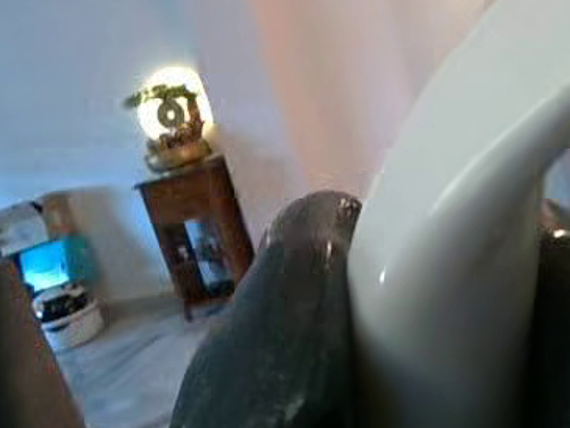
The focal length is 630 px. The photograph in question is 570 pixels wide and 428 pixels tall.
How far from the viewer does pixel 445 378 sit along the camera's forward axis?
0.06m

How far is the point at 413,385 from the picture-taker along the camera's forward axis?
0.204 ft

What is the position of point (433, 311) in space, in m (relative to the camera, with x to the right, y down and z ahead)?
(0.014, 0.009, 0.058)

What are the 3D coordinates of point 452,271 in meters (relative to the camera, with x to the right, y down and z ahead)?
(0.015, 0.005, 0.056)

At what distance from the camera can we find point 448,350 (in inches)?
2.35

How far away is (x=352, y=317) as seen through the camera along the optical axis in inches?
2.52

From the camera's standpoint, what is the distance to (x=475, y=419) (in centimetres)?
6.4

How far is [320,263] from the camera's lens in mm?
68

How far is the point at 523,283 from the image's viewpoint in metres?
0.06

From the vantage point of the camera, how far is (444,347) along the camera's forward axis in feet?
0.20

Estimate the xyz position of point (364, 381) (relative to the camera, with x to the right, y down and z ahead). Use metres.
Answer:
(0.008, 0.017, 0.064)

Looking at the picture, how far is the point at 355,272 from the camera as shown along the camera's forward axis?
65 millimetres
